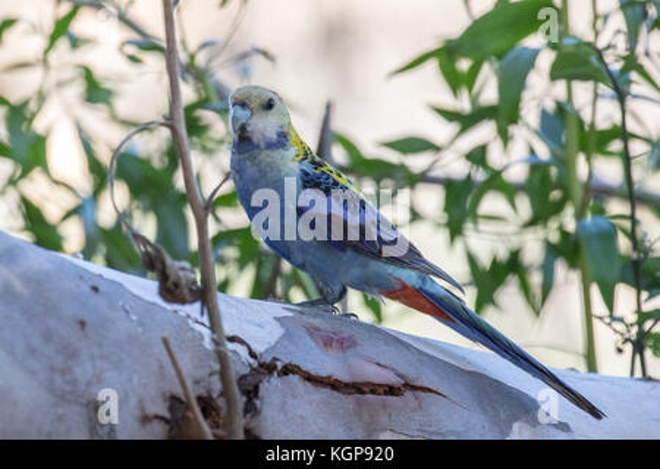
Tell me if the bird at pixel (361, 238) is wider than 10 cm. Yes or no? No.
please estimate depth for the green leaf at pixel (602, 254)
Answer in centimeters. 96.0 cm.
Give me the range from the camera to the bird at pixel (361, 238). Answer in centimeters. 86.2 cm.
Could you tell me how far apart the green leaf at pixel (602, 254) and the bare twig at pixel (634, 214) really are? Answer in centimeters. 3.5 cm.
